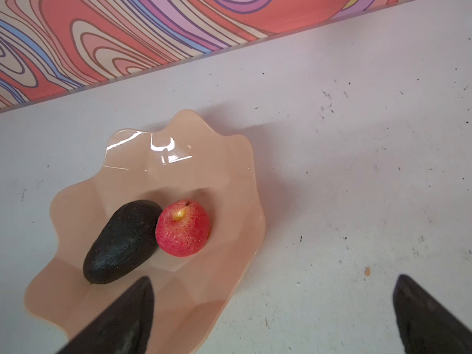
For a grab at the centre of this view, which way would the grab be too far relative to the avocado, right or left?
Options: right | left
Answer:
right
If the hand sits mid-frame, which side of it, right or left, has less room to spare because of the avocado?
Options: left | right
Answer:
left
